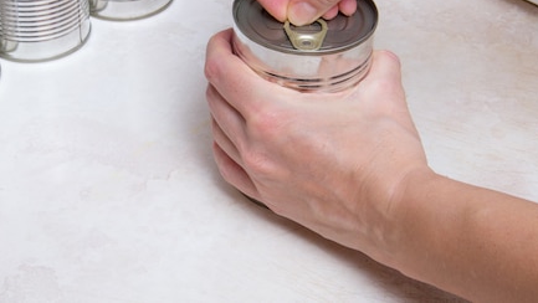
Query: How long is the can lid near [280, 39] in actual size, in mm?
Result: ~76 millimetres.
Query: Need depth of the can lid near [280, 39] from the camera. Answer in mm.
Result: ~764 millimetres.
